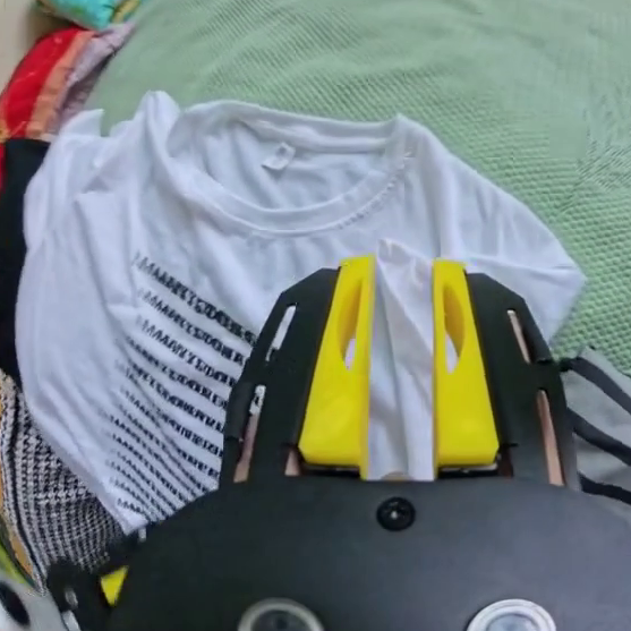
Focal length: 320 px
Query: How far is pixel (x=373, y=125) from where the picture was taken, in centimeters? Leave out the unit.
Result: 21.9
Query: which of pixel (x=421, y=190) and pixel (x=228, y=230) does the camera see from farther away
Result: pixel (x=228, y=230)
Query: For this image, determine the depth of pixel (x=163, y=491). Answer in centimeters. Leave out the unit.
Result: 32.0
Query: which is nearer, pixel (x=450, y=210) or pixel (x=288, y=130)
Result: pixel (x=450, y=210)
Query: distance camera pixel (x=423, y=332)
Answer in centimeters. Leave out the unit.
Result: 20.6
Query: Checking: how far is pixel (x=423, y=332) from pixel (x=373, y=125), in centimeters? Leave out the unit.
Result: 16.6
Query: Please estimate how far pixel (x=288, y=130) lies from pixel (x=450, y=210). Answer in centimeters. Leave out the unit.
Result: 15.2
